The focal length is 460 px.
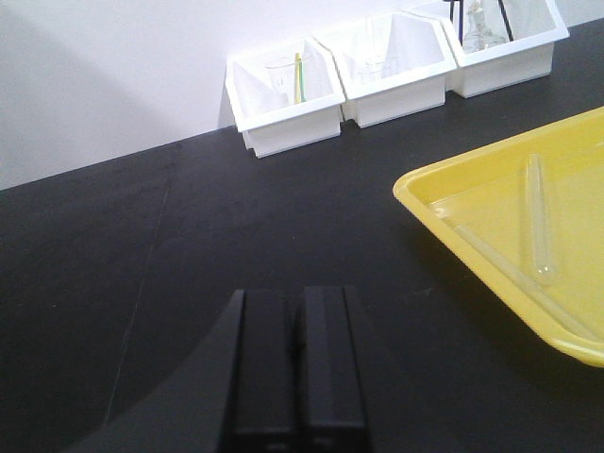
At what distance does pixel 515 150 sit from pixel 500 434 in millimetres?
292

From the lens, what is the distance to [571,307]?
30.0cm

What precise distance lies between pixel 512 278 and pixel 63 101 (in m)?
0.754

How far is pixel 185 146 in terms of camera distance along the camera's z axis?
0.801m

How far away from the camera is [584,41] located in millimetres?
764

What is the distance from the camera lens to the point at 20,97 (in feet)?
2.572

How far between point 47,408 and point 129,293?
0.125m

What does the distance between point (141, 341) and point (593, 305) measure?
330 millimetres

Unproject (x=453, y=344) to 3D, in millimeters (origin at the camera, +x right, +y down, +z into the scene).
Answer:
(104, 88, 297)

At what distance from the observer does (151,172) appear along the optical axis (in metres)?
0.731

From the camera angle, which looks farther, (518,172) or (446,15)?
(446,15)

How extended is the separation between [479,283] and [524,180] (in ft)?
0.516

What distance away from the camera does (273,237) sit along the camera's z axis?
18.56 inches

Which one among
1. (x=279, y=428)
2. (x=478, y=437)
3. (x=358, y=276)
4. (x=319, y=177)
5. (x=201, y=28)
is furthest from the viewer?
(x=201, y=28)

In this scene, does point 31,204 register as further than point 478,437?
Yes

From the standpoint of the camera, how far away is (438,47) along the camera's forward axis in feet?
2.100

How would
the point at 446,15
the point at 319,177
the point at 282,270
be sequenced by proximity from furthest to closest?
the point at 446,15 → the point at 319,177 → the point at 282,270

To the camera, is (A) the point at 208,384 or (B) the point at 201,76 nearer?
(A) the point at 208,384

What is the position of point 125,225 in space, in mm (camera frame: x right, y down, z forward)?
(-209, 23, 585)

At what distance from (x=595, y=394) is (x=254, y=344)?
0.240 m

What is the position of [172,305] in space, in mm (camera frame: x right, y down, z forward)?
(-106, 88, 413)

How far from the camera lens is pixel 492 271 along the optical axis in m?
0.305

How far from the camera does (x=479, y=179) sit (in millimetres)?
451
